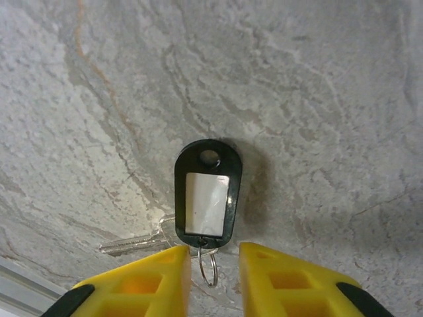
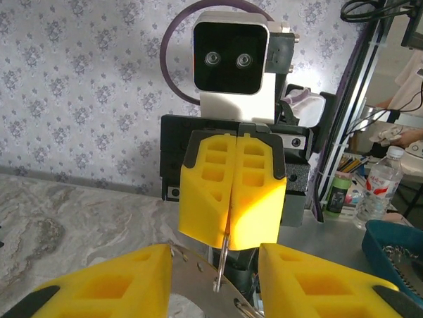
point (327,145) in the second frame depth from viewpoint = 71.7 centimeters
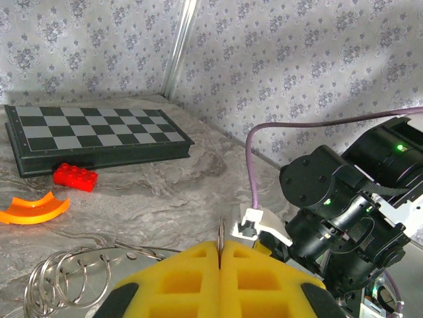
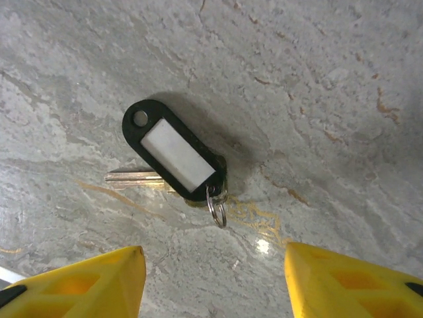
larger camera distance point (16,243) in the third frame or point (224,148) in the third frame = point (224,148) in the third frame
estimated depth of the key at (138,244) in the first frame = 11.2 centimeters
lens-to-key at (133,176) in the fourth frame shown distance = 11.1 centimeters
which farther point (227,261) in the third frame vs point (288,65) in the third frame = point (288,65) in the third frame
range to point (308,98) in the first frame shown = 7.0 centimeters
